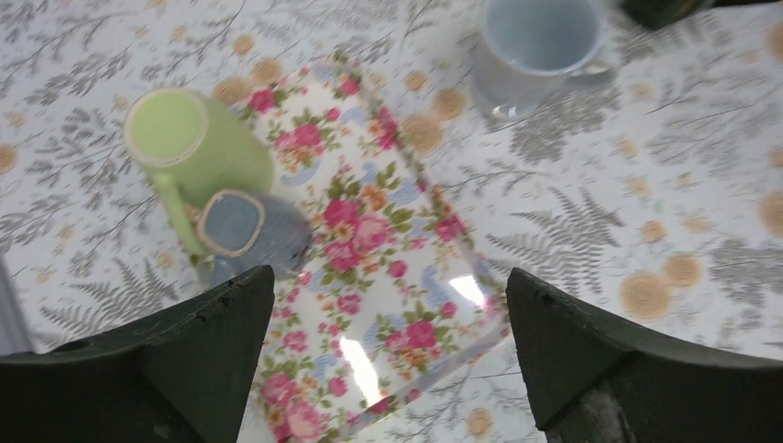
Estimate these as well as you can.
Side offset from my fingertips to the floral tray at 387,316 in mm?
Answer: That's 3 mm left.
How far does the mug at 199,154 sit from the gripper fingertips in mm?
Answer: Something like 177 mm.
